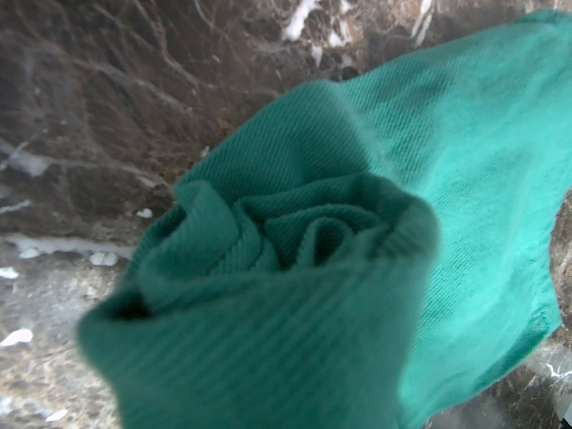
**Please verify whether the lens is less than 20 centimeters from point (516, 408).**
No.

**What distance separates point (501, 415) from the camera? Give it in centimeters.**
30.1 centimeters.

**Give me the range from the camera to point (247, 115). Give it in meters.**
0.096 meters.

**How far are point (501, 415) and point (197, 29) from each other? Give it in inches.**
18.4 inches.

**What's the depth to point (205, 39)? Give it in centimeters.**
8.5 centimeters.

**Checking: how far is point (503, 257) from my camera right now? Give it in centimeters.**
15.3 centimeters.

